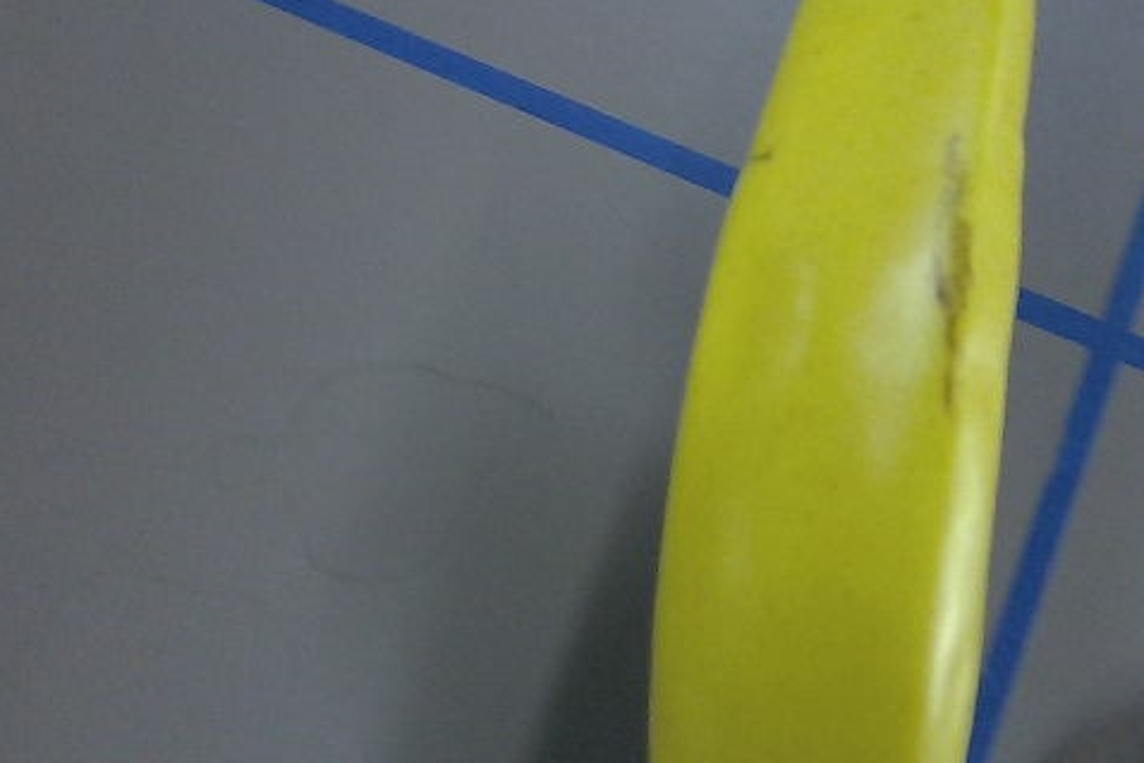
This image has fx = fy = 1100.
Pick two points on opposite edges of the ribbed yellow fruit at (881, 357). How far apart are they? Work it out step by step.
True size ~ 3.7 cm
Opposite edges: (698, 339), (1005, 370)
Apparent size = sqrt((1005 - 698)**2 + (370 - 339)**2) = 309 px
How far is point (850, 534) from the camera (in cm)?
11.8
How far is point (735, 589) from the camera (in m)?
0.121
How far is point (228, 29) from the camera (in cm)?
40.9
